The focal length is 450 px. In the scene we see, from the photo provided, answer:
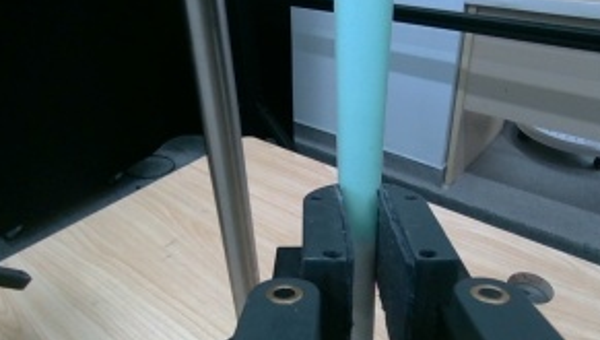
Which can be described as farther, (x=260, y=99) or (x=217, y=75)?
(x=260, y=99)

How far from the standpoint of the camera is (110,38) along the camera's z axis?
1511 millimetres

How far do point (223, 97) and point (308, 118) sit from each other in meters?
1.866

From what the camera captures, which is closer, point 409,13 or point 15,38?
point 409,13

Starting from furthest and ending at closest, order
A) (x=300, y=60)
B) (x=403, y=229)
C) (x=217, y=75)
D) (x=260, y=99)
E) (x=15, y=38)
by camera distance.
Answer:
(x=300, y=60), (x=260, y=99), (x=15, y=38), (x=217, y=75), (x=403, y=229)

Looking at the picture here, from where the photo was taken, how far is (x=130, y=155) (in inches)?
67.75

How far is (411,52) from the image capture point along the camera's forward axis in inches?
62.79

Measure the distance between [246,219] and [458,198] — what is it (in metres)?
1.532

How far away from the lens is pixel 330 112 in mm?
1961

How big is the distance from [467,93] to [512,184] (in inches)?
17.12

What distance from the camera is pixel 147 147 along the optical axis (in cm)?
175.0

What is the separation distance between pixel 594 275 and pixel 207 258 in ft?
1.532

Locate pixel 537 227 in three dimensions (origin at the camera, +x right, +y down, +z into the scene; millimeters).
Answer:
(806, 196, 1473)

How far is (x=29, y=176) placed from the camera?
144.5cm

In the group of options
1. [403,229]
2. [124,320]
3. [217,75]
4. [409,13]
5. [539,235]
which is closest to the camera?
[403,229]

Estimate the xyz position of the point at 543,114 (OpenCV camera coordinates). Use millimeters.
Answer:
(779, -178, 1403)

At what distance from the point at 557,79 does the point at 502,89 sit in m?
0.172

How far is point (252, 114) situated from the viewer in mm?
1812

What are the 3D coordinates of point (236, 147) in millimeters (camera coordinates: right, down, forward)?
(-32, -11, 229)

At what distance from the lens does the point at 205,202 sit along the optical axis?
0.673 m

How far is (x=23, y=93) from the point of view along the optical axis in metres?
1.359

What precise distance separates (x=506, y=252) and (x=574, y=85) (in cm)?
101.2

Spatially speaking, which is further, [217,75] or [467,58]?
[467,58]
